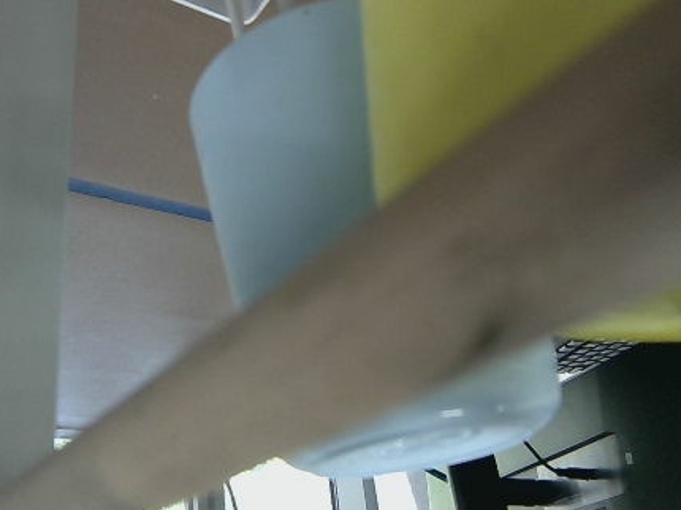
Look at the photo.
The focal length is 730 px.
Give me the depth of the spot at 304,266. 60 mm
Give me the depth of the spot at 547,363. 121 mm
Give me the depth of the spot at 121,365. 526 mm
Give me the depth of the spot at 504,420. 122 mm
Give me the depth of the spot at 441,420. 120 mm
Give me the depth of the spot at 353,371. 56 mm
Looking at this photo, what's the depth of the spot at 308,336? 57 mm
